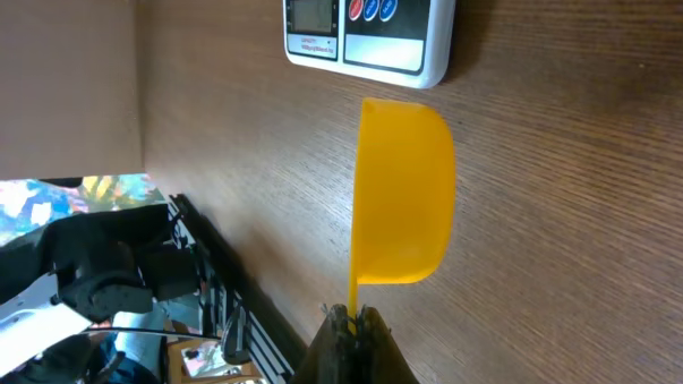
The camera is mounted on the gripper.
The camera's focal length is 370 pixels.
would 0.32 m of forward travel leave the gripper short of the white digital scale at (368, 32)
no
would 0.0076 m of forward travel leave the gripper short of the yellow-orange scoop at (403, 207)
yes
Identify whether the yellow-orange scoop at (403, 207) is left or right of the gripper in the image. Use a full sentence.
Relative to my fingers, the yellow-orange scoop at (403, 207) is on my right.
Work out how far left or right the white digital scale at (368, 32) is from the claw. Use a full sentence.
Seen from the wrist camera, the white digital scale at (368, 32) is offset from the fingertips by 0.004 m right.
